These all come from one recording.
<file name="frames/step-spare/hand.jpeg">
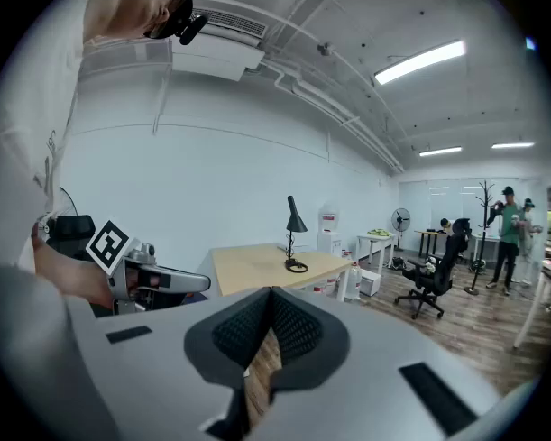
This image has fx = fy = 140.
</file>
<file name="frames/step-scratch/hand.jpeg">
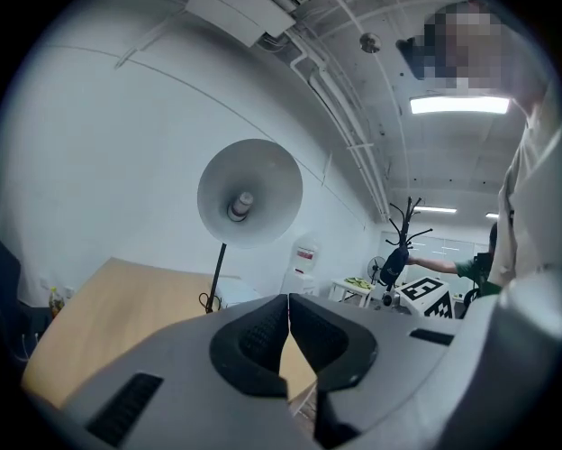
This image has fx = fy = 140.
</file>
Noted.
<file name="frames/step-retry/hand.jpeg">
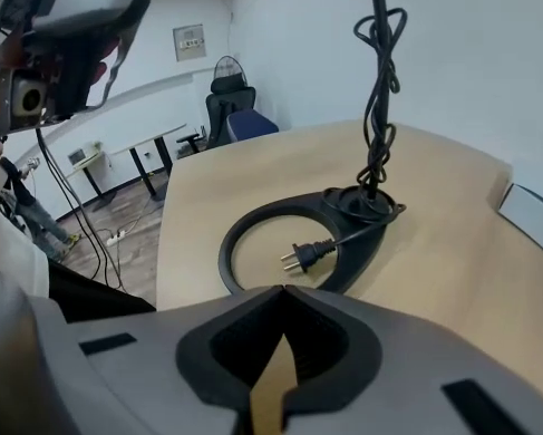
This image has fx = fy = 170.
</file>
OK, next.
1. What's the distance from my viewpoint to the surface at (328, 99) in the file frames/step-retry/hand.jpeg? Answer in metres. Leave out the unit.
0.98
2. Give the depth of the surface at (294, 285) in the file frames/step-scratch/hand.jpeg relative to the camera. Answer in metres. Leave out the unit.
1.45
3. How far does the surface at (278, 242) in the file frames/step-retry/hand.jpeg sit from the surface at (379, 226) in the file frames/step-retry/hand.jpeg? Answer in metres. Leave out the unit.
0.11
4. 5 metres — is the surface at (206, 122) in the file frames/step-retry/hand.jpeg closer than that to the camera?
Yes.
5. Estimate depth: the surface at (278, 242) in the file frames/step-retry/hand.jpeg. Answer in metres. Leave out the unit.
0.20
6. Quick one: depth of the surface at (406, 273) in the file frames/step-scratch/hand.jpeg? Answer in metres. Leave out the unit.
3.23
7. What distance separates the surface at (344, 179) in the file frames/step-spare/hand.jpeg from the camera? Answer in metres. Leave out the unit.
2.57
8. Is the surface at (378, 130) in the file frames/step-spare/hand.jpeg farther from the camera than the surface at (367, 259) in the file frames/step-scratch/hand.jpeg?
No.
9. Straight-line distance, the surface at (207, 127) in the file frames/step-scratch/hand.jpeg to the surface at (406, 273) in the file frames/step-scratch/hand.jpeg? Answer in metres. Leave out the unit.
5.65
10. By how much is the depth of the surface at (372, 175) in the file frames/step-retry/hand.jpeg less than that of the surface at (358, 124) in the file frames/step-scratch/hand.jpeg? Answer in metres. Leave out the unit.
1.18
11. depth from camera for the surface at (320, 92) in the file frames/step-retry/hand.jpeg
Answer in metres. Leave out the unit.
1.01
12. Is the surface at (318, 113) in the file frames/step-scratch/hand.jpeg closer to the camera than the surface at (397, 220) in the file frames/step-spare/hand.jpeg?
Yes.
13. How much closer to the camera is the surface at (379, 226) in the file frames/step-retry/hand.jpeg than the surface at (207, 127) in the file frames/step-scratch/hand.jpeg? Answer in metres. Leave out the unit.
0.73
